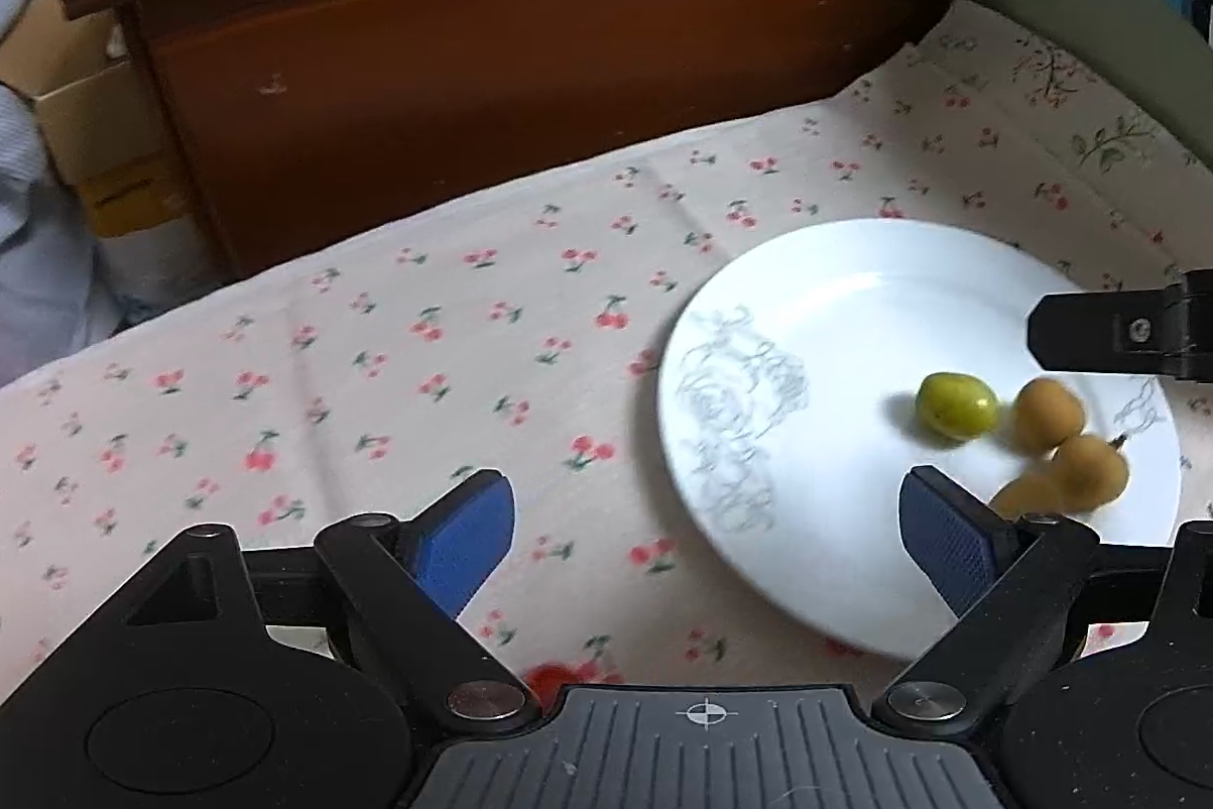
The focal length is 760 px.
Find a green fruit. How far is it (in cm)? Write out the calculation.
Pixel: (956, 406)
Endpoints: (950, 438), (966, 374)
Size in pixels = √((966 - 950)² + (438 - 374)²) = 66 px
Physical size ≈ 2.4 cm
Depth = focal length × physical size / size in pixels = 760 × 2.4 / 66 = 27.6 cm
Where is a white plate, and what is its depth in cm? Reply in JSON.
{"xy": [794, 365], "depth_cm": 29.1}
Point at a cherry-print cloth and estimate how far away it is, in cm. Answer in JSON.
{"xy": [496, 328], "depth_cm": 29.8}
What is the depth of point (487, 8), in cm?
33.3
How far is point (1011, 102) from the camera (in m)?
0.366
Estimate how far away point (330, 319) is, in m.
0.295
